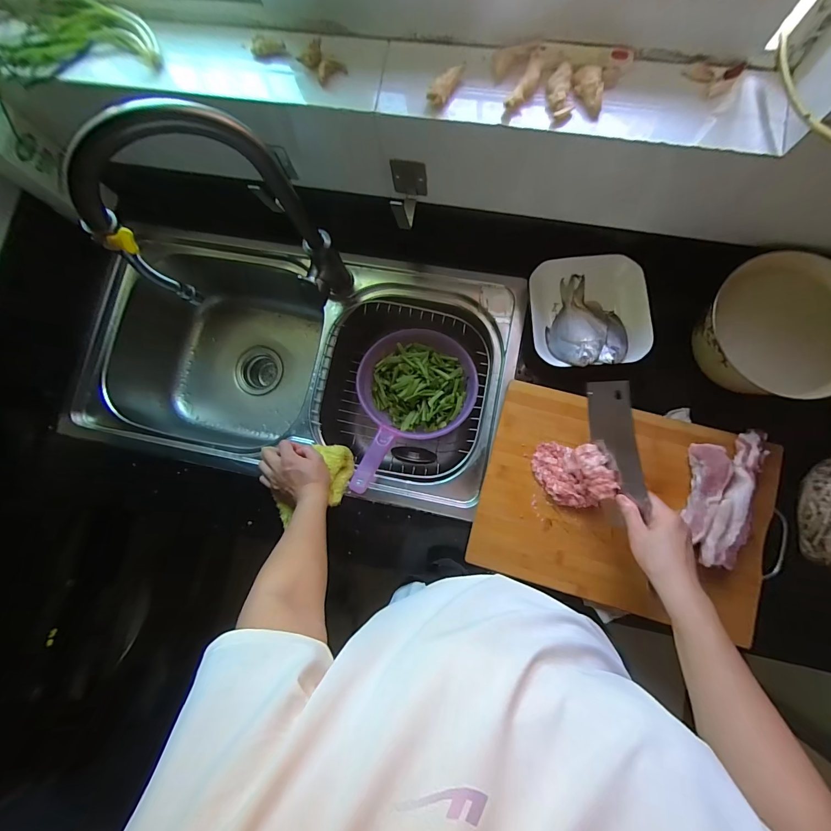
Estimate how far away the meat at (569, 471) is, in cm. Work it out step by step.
Endpoints: (533, 475), (616, 475)
Actual size ≈ 11.8 cm
Apparent size = 616 − 533 = 83 px
Focal length ≈ 370 px
Depth = focal length × actual size / apparent size = 370 × 11.8 / 83 = 52.6 cm
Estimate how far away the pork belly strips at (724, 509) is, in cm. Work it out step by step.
Endpoints: (744, 433), (727, 570)
Actual size ≈ 19.5 cm
Apparent size = √((744 − 727)² + (570 − 433)²) = 138 px
Depth = focal length × actual size / apparent size = 370 × 19.5 / 138 = 52.3 cm
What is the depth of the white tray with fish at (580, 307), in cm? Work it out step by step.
Endpoints: (531, 310), (651, 310)
Actual size ≈ 19.1 cm
Apparent size = 651 − 531 = 120 px
Depth = focal length × actual size / apparent size = 370 × 19.1 / 120 = 58.9 cm
